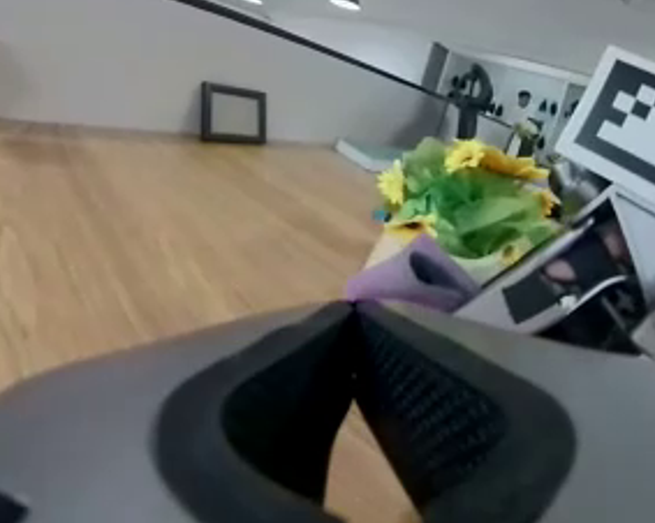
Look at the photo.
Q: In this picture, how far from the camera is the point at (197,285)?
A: 267 mm
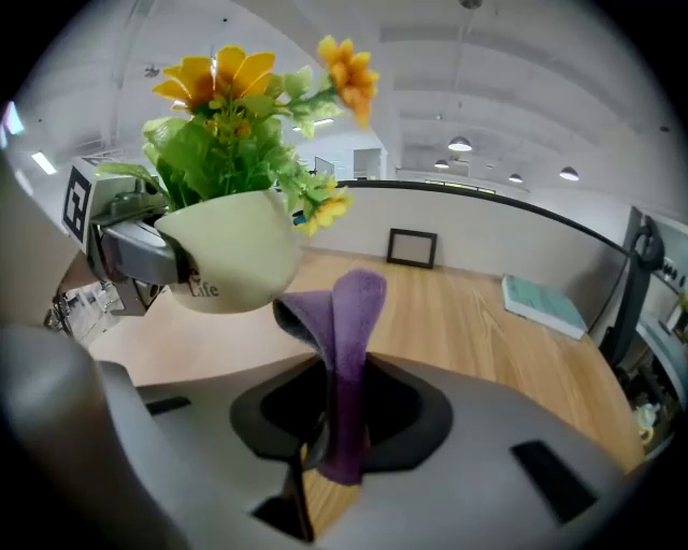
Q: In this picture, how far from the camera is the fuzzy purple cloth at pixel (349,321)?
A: 92 mm
